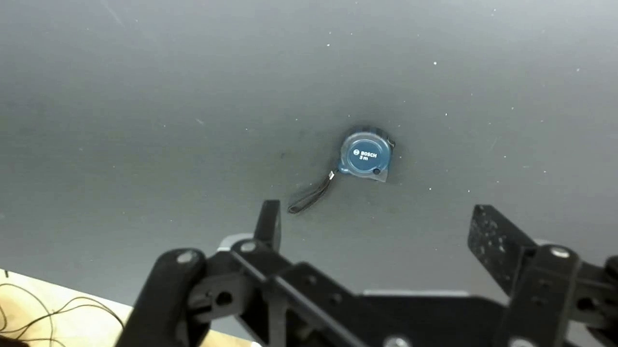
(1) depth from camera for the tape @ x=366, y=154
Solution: Depth: 16.2 inches.
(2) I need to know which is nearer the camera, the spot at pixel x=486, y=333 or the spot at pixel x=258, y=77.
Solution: That's the spot at pixel x=486, y=333.
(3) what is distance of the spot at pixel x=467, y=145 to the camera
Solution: 16.5 inches, roughly.
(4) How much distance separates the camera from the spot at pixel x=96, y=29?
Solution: 17.7 inches, roughly.
